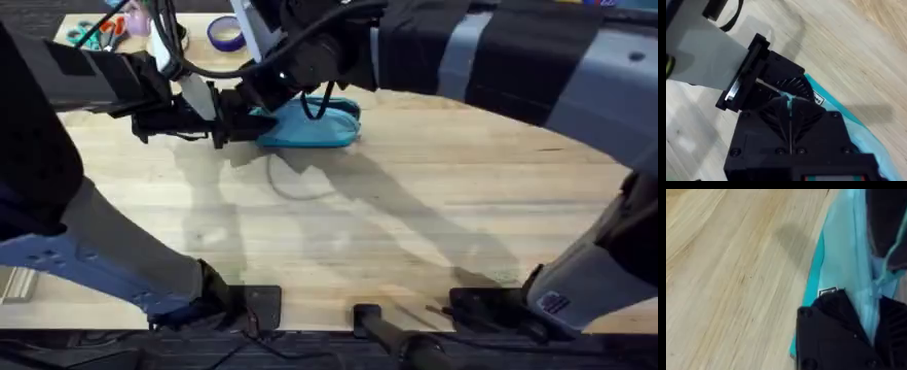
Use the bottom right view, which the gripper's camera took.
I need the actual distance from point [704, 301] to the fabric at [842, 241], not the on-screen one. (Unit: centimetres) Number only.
16.4
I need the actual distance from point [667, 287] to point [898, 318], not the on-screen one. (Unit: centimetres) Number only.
24.2
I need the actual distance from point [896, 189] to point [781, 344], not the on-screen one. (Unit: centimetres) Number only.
17.8
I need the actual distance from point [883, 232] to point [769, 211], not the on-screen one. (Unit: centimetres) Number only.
23.4
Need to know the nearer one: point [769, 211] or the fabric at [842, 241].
fabric at [842, 241]
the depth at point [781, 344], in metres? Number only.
0.245
